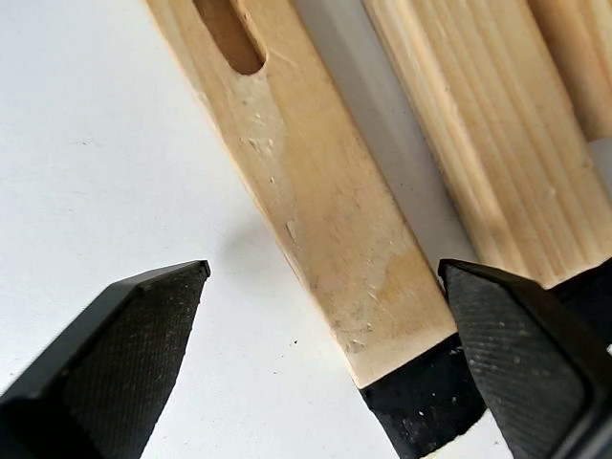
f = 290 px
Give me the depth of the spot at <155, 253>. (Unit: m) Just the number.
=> 0.107
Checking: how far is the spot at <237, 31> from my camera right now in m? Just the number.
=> 0.092
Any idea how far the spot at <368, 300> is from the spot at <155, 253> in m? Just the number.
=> 0.079
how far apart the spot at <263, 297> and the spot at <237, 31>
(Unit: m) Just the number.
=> 0.090
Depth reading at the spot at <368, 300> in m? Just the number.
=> 0.096
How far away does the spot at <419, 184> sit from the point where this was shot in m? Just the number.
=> 0.117
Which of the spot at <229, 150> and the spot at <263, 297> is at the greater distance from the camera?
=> spot at <263, 297>
